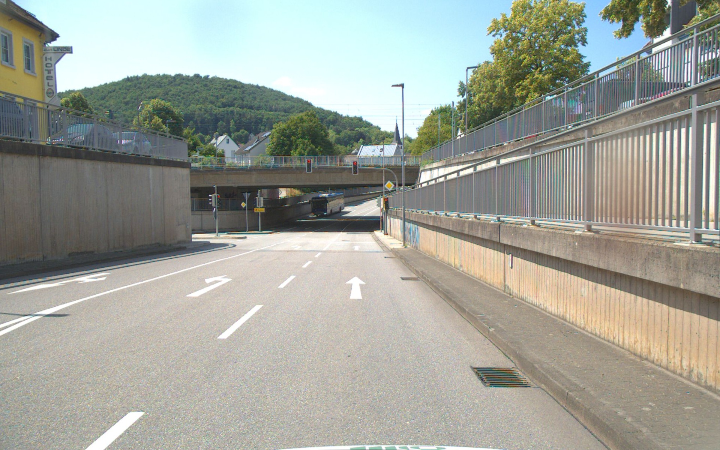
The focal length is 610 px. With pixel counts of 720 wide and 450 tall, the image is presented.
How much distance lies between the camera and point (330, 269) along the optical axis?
19.0 metres

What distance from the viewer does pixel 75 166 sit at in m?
21.1

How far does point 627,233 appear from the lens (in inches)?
281

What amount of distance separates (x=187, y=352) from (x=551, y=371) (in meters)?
3.95

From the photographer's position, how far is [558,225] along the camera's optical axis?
9.80 m

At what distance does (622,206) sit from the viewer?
22.2 feet

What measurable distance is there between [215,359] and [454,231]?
12090mm

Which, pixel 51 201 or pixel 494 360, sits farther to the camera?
pixel 51 201

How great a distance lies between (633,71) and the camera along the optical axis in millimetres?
14246

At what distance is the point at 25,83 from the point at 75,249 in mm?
17428

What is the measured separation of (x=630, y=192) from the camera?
6.51 m

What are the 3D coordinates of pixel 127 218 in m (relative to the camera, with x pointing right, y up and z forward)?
(-10.15, 0.13, 25.75)

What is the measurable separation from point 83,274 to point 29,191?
3.71 m

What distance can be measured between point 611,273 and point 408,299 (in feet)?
18.1

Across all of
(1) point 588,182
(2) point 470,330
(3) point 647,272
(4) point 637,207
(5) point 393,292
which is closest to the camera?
(3) point 647,272

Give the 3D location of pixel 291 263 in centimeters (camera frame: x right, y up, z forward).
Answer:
(-260, -140, 2117)

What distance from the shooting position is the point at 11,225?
1708 centimetres

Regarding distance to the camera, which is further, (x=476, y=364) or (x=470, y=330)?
(x=470, y=330)

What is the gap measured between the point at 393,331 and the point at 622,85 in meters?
9.96

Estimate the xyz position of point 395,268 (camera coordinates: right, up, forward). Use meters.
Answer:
(0.96, -1.44, 19.36)

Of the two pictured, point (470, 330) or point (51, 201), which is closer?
point (470, 330)

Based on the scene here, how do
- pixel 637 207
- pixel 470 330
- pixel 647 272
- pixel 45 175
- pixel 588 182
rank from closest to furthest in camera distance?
pixel 647 272
pixel 637 207
pixel 588 182
pixel 470 330
pixel 45 175

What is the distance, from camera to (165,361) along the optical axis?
6.38m
